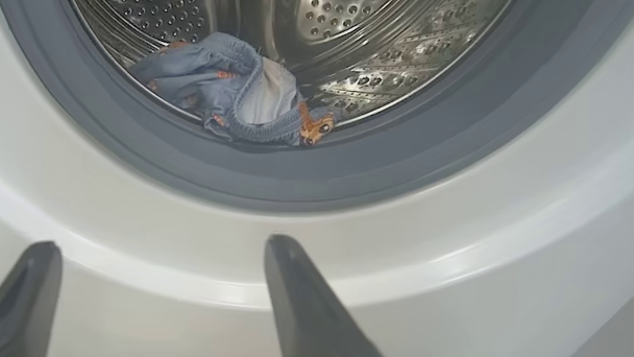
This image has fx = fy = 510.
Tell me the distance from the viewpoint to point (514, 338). That's 449 mm.
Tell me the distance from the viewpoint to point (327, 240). That's 365 mm.
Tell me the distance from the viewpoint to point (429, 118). That's 357 mm.
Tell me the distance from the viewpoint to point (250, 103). That's 361 mm.
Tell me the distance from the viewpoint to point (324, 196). That's 339 mm.
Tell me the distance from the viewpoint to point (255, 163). That's 335 mm.
